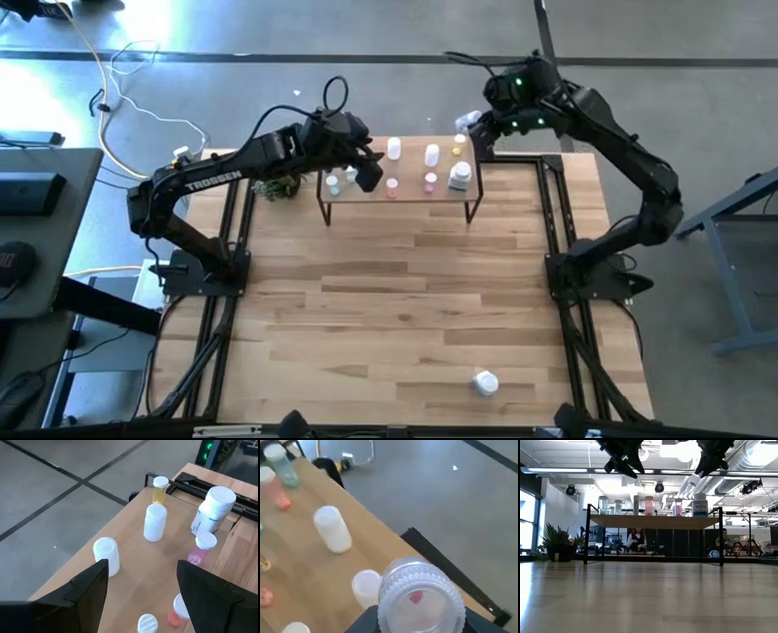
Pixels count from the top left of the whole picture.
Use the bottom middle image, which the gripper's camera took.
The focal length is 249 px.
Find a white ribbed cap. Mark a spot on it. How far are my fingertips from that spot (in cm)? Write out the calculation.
Where the fingertips would meet: at (419, 616), depth ≈ 10.9 cm
White ribbed cap: at (420, 603), depth ≈ 8.6 cm
Forward = object depth − fingertip depth = 8.6 − 10.9 = -2.3 cm
Right of the fingertips ≈ -0.2 cm
Down from the fingertips ≈ -0.8 cm
Distance = √(forward² + right² + down²) = √((-2.3)² + (-0.2)² + (-0.8)²) = 2.4 cm
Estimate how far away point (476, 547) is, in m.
1.433
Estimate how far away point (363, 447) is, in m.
1.828
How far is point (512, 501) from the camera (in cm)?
155.4
